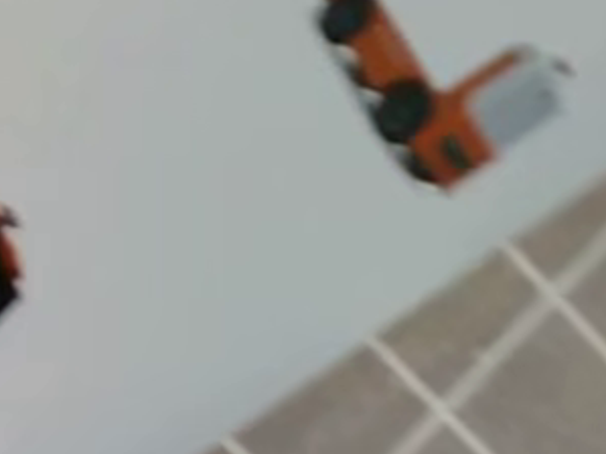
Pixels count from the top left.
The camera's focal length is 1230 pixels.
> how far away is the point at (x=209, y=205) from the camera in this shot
22.7 centimetres
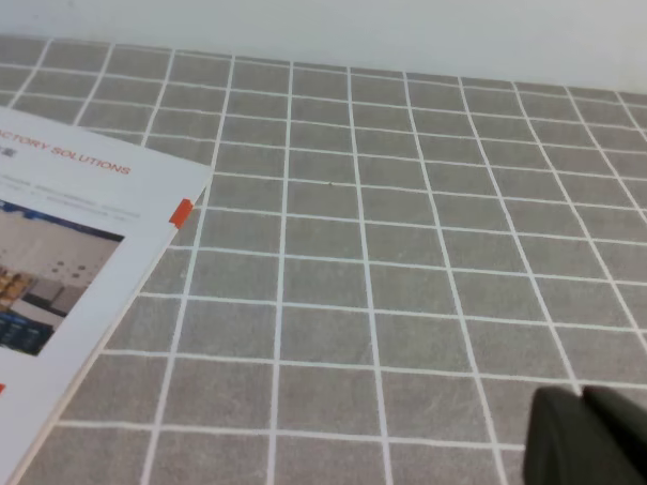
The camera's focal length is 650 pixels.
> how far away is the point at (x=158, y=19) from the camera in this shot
47.3 centimetres
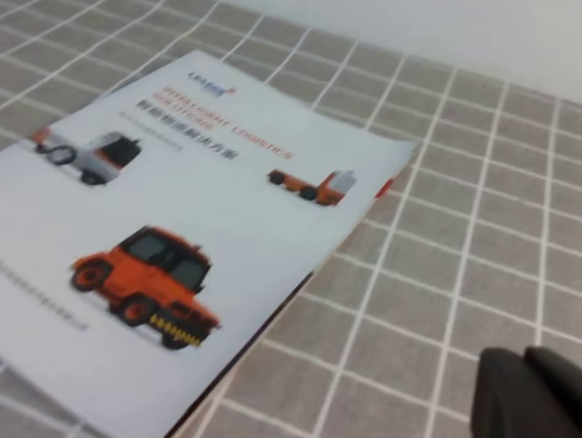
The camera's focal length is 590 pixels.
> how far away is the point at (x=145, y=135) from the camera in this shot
37.4 centimetres
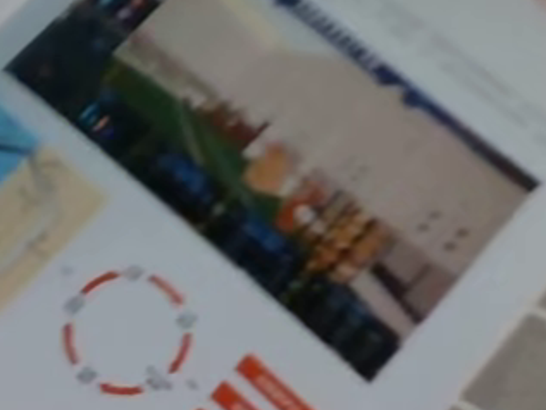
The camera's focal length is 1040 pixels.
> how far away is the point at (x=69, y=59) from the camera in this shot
37.6 centimetres
